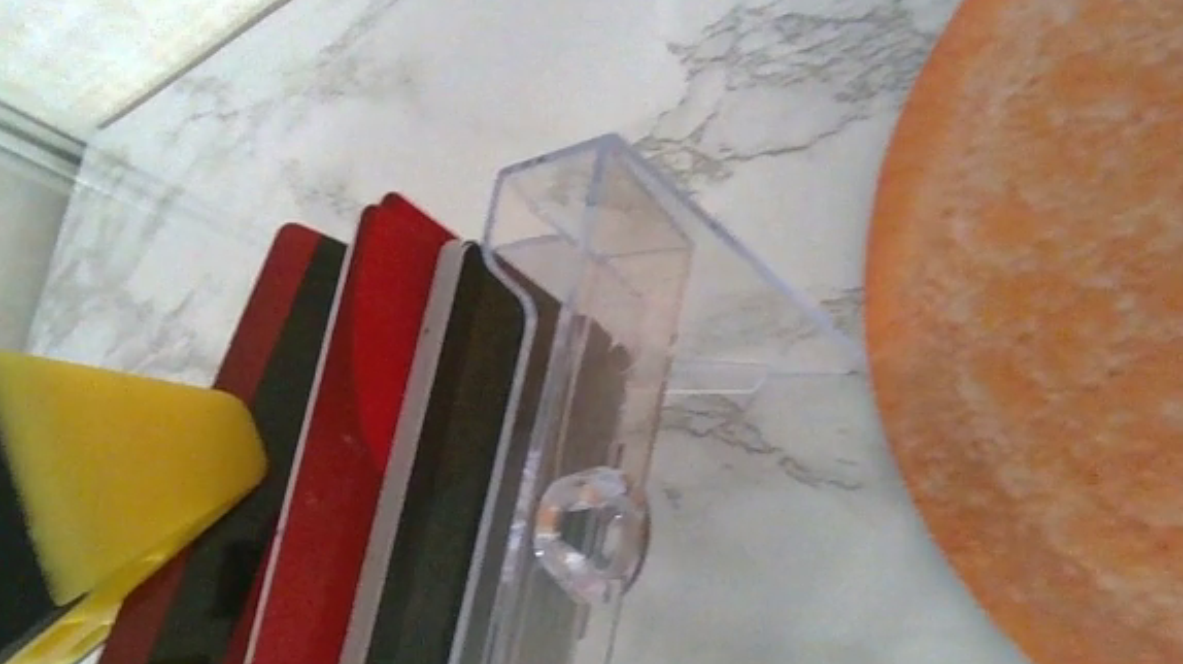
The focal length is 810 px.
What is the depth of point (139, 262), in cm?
50.4
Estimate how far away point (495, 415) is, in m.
0.122
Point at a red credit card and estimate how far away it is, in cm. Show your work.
Position in the image: (322, 535)
Endpoints: (281, 516), (368, 536)
Size in pixels = √((368 - 281)² + (536 - 516)²) = 89 px
True size ≈ 1.2 cm
Distance = focal length · true size / size in pixels = 810 · 1.2 / 89 = 10.9 cm
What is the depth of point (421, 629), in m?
0.115
